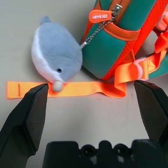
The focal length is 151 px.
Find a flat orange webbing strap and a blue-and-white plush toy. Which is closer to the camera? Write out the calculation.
Flat orange webbing strap: pixel (77, 90), depth ≈ 24.0 cm
Blue-and-white plush toy: pixel (56, 52), depth ≈ 18.9 cm
Compare the depths: 18.9 < 24.0
Answer: blue-and-white plush toy
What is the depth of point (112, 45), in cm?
19.1
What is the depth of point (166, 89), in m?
0.326
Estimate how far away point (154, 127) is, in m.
0.088
